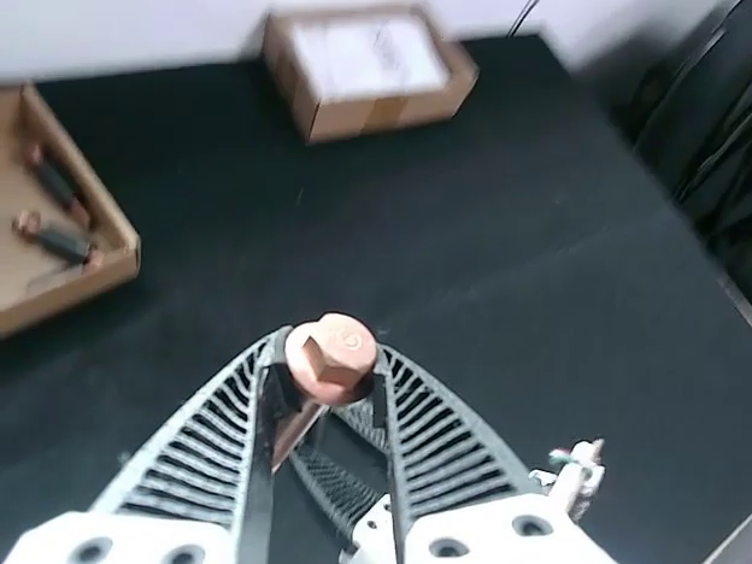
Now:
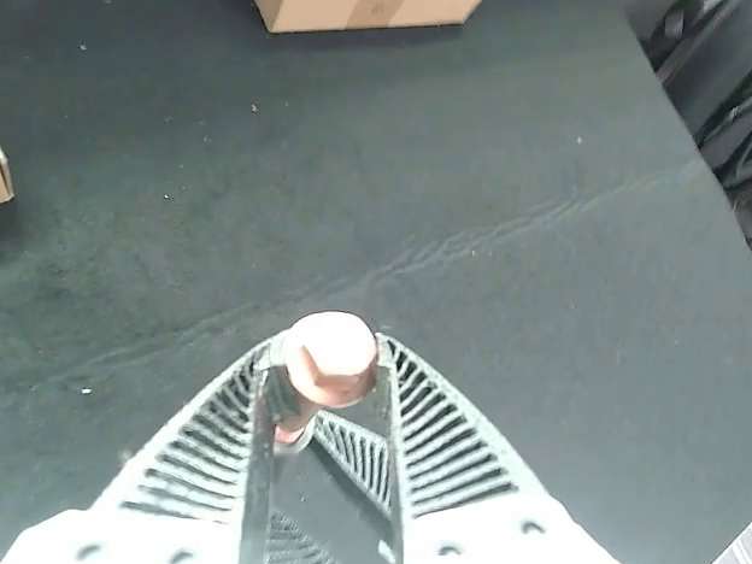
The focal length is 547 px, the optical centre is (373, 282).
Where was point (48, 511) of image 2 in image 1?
hidden
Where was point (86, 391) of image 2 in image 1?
hidden
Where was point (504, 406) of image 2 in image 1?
hidden
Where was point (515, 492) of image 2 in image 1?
on the gripper
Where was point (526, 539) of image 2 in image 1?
on the gripper
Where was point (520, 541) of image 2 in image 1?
on the gripper
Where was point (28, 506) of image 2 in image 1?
hidden
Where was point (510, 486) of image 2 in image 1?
on the gripper
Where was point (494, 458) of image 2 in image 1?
on the gripper
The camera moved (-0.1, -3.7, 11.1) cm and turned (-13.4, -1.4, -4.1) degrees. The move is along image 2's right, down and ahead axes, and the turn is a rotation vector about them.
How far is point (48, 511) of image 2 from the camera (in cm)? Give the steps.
In image 1: hidden, so can't triangulate
Depth by eye: about 24.6 cm
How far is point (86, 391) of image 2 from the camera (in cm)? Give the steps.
In image 1: hidden, so can't triangulate
Depth by eye: about 26.3 cm
